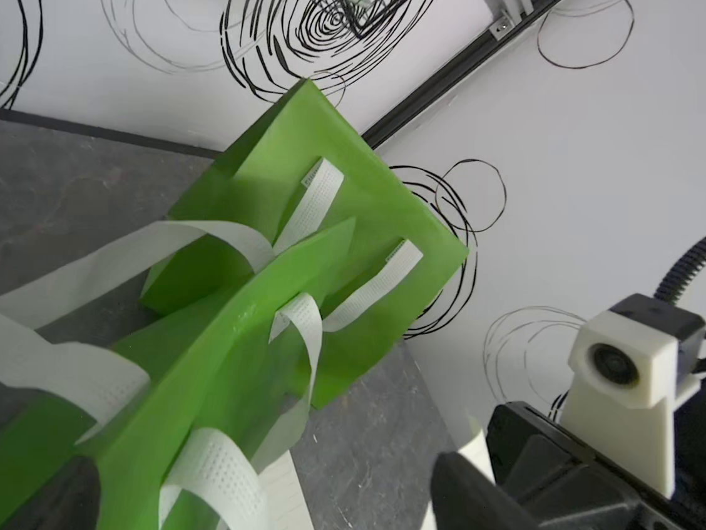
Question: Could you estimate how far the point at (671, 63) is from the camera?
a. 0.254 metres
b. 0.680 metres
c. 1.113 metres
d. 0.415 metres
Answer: b

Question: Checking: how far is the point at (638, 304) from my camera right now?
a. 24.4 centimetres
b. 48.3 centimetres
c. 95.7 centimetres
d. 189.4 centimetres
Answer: a

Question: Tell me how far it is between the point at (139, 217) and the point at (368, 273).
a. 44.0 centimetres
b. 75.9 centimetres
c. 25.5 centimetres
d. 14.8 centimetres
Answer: c

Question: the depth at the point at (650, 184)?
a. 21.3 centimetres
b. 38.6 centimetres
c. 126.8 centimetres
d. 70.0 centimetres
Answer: d

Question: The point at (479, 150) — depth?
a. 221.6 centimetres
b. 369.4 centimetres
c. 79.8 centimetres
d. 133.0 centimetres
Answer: c

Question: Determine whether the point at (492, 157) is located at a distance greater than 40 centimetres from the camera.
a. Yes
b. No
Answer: a

